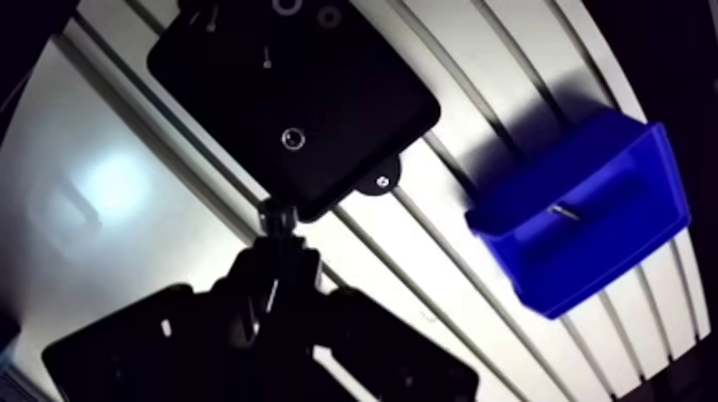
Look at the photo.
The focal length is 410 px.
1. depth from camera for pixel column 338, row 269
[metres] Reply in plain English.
Maybe 0.380 m.
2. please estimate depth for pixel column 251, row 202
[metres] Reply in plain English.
It's roughly 0.359 m from the lens.
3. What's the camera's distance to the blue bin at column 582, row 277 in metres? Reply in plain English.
Around 0.305 m.
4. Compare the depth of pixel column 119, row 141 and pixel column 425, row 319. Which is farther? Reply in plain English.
Pixel column 425, row 319 is farther.
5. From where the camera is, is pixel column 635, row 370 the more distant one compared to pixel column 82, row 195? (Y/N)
Y.
